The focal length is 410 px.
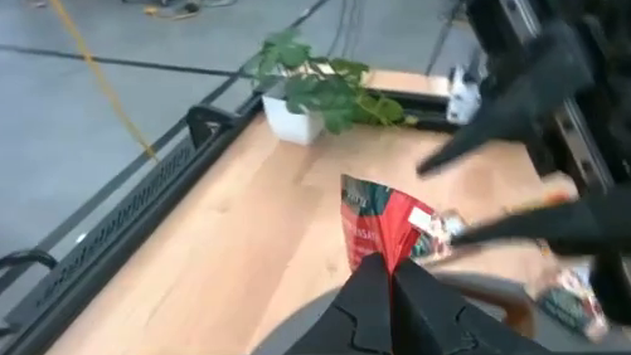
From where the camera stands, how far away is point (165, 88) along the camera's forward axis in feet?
8.732

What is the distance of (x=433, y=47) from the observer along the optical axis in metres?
2.809

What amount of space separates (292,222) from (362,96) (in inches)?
7.70

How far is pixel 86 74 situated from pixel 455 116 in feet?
9.849

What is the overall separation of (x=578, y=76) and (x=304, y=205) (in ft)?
1.104

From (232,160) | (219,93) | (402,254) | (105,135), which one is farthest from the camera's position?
(219,93)

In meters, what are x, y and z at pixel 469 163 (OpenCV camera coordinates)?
(0.192, -0.018, 0.499)

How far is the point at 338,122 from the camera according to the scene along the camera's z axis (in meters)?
0.458

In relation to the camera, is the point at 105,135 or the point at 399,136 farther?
the point at 105,135

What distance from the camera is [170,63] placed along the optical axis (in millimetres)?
2960

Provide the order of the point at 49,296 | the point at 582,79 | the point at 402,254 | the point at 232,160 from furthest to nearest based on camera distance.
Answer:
the point at 232,160, the point at 49,296, the point at 582,79, the point at 402,254

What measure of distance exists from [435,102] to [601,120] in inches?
16.94

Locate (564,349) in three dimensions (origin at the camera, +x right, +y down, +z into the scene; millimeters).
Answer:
(196, 135, 301)

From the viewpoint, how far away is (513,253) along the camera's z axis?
15.07 inches

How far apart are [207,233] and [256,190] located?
3.14 inches

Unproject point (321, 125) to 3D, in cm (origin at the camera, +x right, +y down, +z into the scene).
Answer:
(0.9, -7.1, 55.8)

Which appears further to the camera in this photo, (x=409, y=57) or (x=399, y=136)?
(x=409, y=57)

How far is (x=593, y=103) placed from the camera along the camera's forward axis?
0.167 metres

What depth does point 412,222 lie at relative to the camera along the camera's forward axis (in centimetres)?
10.8

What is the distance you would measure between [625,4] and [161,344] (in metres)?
0.373

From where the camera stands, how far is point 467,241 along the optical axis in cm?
15.6

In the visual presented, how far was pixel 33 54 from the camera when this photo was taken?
327.8 centimetres

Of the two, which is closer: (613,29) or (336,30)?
(613,29)
